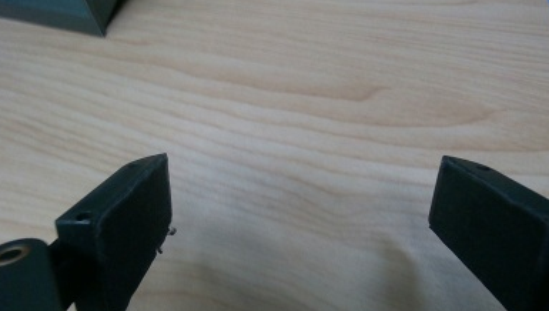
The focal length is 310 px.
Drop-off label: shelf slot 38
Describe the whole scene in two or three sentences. Two dark gripper fingers reach in from the left and right sides of the view, with nothing held between them. Below them is a pale surface with a wood-grain pattern. Part of a dark object with straight edges shows in the top left corner.
For the log: distance between the point at 54,7 and the point at 405,111? (Unit: mm) Leave out the unit. 207
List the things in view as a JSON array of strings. ["left gripper finger", "right gripper finger", "light wood-grain surface", "dark object at the top left edge"]
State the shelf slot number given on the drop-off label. The drop-off label gives shelf slot 38.
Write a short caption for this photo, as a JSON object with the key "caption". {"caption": "An open black gripper above a pale wood-grain surface"}
